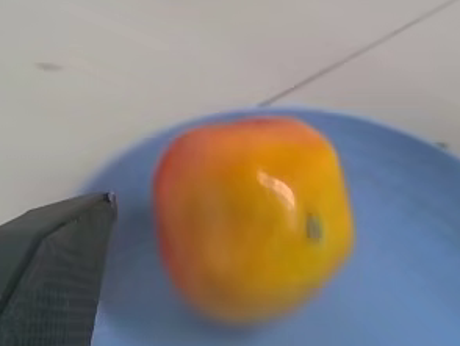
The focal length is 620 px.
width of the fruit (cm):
6.2
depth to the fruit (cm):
18.1
